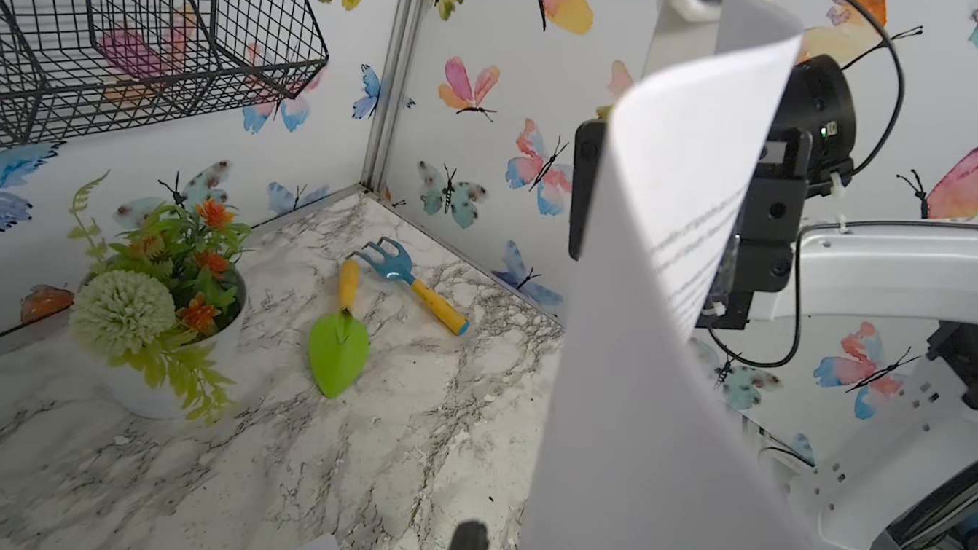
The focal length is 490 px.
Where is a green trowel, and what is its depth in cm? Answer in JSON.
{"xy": [339, 347], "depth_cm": 59.2}
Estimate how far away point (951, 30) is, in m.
0.550
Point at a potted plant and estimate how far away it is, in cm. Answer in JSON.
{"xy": [157, 310], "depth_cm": 37.9}
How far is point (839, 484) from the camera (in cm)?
42.4
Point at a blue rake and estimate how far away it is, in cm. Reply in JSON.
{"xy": [401, 269], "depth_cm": 74.2}
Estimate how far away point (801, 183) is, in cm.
21.2
